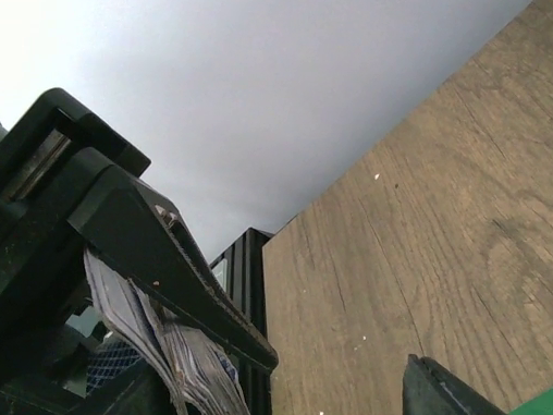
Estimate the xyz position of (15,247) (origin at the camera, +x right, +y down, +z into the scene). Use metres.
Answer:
(-0.068, 0.011, 0.110)

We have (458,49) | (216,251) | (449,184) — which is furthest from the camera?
(216,251)

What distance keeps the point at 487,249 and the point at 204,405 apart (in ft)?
0.98

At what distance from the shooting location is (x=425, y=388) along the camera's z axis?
0.08 meters

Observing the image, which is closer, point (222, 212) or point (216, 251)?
point (222, 212)

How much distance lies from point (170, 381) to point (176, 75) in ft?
1.64

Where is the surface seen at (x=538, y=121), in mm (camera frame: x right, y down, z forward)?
(217, -71, 350)

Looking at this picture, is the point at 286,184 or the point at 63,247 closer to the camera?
the point at 63,247

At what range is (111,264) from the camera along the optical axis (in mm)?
115

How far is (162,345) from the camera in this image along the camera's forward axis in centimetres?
10.0

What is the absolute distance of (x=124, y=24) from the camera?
49.4 cm

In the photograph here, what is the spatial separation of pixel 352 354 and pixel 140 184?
1.029 feet

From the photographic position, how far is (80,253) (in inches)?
5.21

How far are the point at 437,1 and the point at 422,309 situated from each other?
35.9 centimetres

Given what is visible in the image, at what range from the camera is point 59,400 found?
0.386ft

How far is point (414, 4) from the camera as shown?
496 mm

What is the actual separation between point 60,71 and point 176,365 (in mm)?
528

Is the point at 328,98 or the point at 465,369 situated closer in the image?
the point at 465,369

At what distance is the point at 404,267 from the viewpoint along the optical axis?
1.266 ft

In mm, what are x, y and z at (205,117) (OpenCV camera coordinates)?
(-95, -120, 573)

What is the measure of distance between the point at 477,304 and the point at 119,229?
282 millimetres

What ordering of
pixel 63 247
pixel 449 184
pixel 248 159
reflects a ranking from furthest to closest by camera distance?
pixel 248 159 → pixel 449 184 → pixel 63 247

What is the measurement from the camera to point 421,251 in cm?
37.9
